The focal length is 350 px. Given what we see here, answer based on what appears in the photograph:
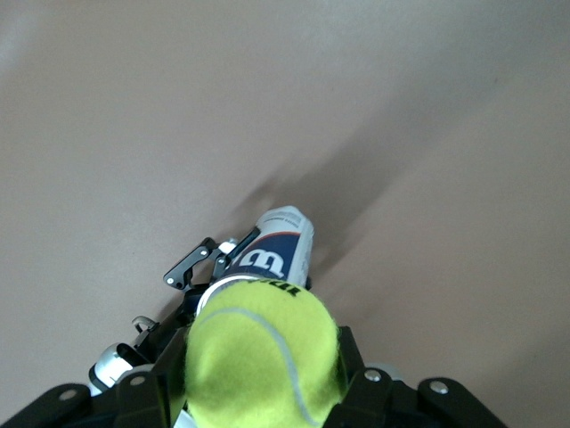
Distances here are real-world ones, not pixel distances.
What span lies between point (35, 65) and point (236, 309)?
455 mm

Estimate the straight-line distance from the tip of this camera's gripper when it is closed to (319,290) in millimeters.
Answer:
327

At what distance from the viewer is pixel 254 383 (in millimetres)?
117

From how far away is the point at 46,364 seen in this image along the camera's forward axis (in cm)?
56.1

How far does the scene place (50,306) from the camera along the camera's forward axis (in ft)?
1.717

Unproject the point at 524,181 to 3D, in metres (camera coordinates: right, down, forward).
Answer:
(0.289, -0.041, 0.416)

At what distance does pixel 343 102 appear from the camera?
40.3 centimetres

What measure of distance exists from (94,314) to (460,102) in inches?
22.89

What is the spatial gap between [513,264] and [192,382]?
0.465 m

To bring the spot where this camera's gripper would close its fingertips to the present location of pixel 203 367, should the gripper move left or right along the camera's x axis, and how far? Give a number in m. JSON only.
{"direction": "left", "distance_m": 0.019}

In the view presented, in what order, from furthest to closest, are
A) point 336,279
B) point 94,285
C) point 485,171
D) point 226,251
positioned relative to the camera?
point 94,285 > point 336,279 > point 485,171 > point 226,251

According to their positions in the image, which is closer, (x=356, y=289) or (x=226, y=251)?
(x=226, y=251)

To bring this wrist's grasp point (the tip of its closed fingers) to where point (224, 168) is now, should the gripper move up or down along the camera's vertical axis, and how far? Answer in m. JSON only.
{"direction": "up", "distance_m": 0.119}

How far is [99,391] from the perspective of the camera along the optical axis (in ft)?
1.202

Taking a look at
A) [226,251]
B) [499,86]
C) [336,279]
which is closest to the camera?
[226,251]

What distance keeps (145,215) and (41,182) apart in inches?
5.78

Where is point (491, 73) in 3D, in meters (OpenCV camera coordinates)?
(0.228, -0.158, 0.381)

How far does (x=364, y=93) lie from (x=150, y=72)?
253 millimetres

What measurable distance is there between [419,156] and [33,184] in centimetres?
50.5

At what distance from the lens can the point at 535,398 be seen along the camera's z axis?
51.4 centimetres

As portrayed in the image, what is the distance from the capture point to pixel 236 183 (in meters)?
0.442

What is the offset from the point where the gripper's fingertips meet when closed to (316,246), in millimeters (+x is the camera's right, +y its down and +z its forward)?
(51, -18, 298)

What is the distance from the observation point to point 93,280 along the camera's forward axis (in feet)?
1.651

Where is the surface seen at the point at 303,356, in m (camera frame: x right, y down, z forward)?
(0.006, 0.050, 0.123)

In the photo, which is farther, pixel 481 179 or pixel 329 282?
pixel 329 282

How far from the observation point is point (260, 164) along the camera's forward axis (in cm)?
43.2

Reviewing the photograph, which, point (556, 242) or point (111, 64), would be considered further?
point (556, 242)
